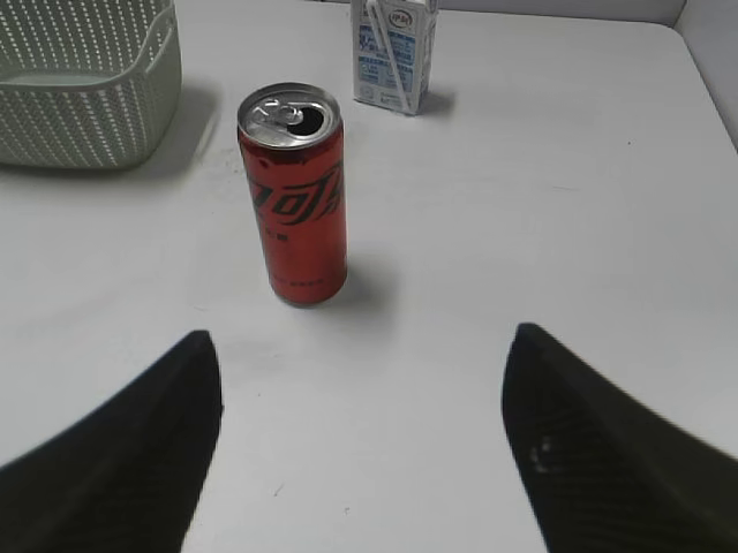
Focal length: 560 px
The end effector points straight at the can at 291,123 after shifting three centimetres left and two centimetres up.
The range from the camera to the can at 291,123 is twenty-eight centimetres.
